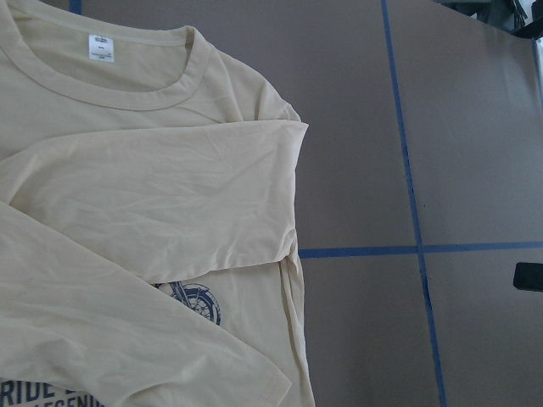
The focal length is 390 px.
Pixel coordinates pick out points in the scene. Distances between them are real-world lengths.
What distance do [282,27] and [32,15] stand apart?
262 millimetres

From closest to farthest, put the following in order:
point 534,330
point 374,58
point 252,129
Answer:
point 252,129
point 374,58
point 534,330

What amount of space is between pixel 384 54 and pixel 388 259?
0.943 feet

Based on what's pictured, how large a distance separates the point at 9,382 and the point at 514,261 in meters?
0.642

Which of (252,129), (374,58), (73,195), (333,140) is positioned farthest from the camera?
(374,58)

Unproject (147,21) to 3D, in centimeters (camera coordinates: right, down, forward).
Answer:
(-12.2, -18.1, 38.6)

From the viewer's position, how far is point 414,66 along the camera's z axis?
0.579 meters

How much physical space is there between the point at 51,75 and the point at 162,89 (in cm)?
9.3

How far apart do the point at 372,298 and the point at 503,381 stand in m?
0.250

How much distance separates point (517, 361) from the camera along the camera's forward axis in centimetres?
55.4

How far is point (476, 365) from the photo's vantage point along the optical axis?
510 millimetres

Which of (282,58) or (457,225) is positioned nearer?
(282,58)

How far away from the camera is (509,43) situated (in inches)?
29.04

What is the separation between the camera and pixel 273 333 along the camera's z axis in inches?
14.97

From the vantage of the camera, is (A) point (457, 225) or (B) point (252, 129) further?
(A) point (457, 225)

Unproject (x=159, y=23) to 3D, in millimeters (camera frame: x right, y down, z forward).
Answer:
(-111, -182, 392)

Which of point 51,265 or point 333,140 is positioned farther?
point 333,140

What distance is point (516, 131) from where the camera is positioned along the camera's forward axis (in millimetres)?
681

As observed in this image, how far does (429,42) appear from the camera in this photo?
0.611 m

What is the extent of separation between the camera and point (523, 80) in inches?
28.82

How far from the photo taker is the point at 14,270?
28.1 cm

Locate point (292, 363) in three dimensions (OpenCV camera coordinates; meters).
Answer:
(0.020, 0.153, 0.383)

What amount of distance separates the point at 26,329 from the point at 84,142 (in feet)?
0.496
